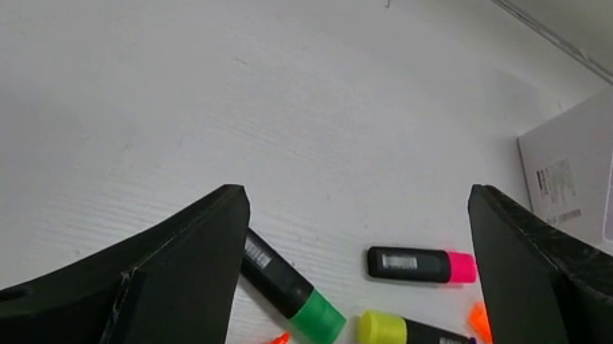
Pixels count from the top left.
The forward distance from the fingertips along the tool axis to the pink-capped highlighter @ x=393, y=264 is 9.4 centimetres.
The gap from the gripper tips to the orange cap @ x=476, y=319 is around 32.9 centimetres.
Laterally, the pink-capped highlighter @ x=393, y=264 lies away from the gripper tips by 1.8 centimetres right.
